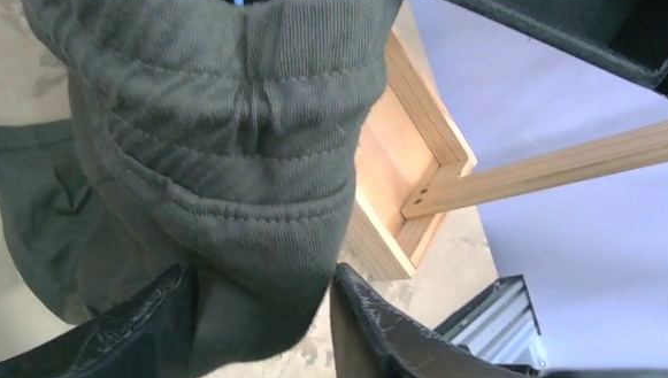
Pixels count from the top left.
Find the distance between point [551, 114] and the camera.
719 mm
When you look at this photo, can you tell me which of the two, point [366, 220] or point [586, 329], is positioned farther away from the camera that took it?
Point [586, 329]
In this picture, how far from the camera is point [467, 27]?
757 mm
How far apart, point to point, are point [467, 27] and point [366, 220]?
384 mm
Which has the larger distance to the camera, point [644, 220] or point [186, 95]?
Point [644, 220]
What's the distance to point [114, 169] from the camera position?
117 mm
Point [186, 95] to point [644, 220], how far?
730 mm
